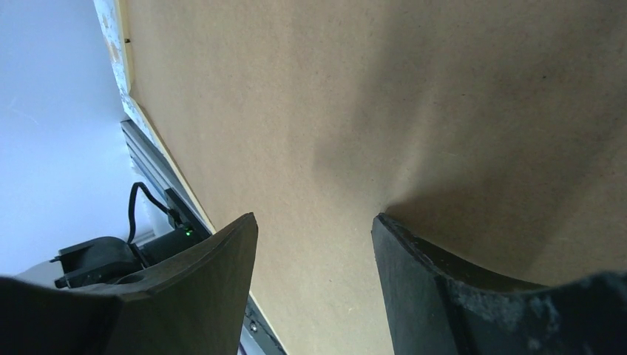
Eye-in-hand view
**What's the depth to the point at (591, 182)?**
7.9cm

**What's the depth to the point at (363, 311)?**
17.4cm

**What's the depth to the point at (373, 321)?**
17.1cm

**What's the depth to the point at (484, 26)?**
8.3cm

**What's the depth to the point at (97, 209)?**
63.6cm

